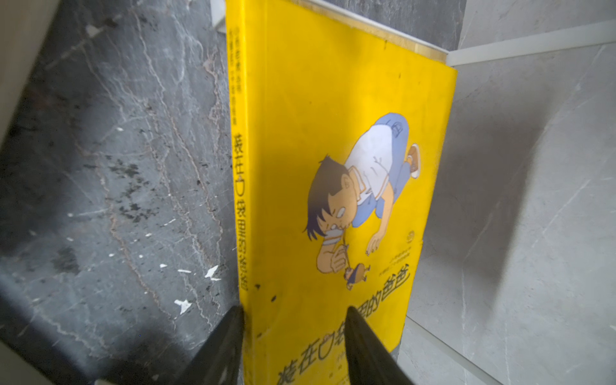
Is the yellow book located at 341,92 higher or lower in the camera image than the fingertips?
higher
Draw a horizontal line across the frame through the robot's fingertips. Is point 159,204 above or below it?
above
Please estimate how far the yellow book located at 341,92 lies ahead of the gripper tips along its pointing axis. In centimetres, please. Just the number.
3.6
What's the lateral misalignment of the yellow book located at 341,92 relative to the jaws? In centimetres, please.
right by 2.1
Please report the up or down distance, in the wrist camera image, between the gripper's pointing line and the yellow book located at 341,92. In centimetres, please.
up by 8.2
